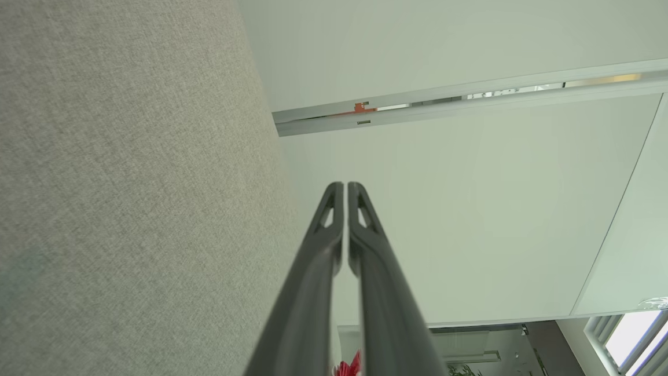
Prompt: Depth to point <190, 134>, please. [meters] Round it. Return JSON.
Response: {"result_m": 0.22}

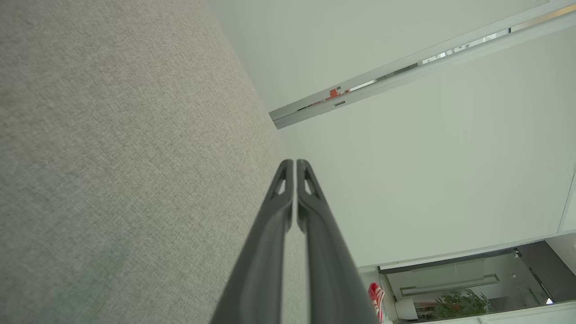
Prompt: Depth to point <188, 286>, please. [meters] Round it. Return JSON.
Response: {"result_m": 0.17}

